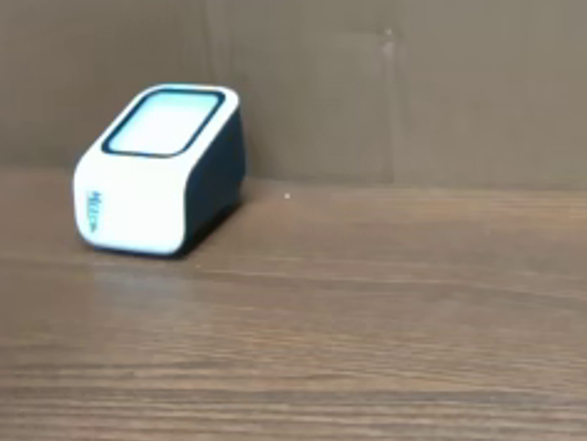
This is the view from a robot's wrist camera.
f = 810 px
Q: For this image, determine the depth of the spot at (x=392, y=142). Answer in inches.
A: 25.4 inches.
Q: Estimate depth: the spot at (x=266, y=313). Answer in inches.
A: 19.6 inches.
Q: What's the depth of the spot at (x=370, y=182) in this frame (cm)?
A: 66.4 centimeters.
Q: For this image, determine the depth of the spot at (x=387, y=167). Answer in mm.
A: 657 millimeters.
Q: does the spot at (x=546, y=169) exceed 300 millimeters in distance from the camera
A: Yep.
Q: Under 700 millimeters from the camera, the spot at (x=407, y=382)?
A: Yep.
